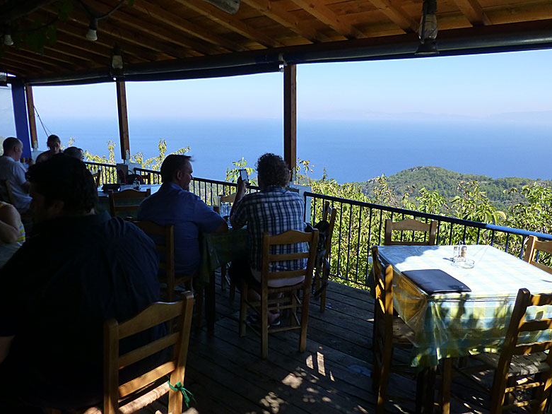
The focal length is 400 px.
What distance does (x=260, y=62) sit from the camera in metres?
5.43

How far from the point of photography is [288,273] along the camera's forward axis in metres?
2.90

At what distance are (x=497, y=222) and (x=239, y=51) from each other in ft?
16.6

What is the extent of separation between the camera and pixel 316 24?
192 inches

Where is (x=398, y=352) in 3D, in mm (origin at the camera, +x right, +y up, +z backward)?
(931, -1105, -3031)

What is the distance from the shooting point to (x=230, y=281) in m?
3.62

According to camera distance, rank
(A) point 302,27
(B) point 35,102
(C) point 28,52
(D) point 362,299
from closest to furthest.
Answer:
1. (D) point 362,299
2. (A) point 302,27
3. (C) point 28,52
4. (B) point 35,102

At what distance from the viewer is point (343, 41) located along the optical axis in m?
4.82

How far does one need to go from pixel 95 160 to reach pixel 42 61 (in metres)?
4.98

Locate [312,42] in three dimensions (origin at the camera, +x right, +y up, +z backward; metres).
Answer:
(0.47, 2.13, -5.18)

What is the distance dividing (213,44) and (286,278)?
177 inches

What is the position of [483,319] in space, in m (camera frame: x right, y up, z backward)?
(1.07, -0.58, -2.05)

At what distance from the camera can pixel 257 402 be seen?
2432mm

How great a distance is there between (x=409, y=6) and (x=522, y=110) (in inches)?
1974

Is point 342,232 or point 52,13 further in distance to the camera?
point 342,232

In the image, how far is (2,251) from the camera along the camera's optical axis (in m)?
2.29

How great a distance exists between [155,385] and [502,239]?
765 cm

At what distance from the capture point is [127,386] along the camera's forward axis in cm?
154

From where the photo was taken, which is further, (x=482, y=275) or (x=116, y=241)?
(x=482, y=275)

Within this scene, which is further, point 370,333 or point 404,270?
point 370,333

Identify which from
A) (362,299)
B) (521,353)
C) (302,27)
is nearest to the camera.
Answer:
(521,353)

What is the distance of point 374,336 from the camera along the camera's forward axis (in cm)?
264

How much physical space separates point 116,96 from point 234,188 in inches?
154
